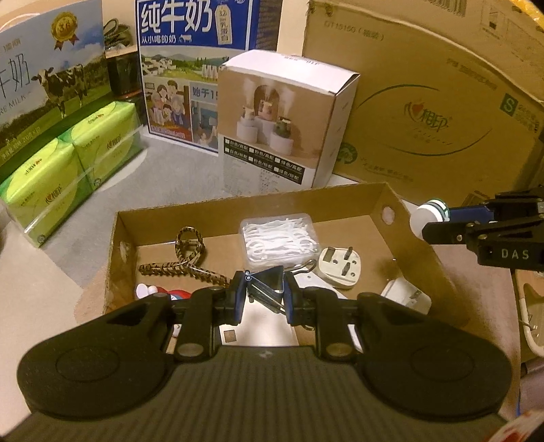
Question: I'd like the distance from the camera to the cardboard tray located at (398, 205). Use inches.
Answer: 11.6 in.

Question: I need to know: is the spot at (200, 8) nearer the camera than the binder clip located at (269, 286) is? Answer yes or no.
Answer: No.

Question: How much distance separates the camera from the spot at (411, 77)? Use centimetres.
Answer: 25.9 cm.

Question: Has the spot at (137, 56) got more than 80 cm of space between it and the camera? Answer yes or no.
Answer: No.

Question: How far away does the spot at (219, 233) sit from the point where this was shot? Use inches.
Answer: 11.9 in.

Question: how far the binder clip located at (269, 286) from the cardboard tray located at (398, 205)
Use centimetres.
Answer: 23.3 cm.

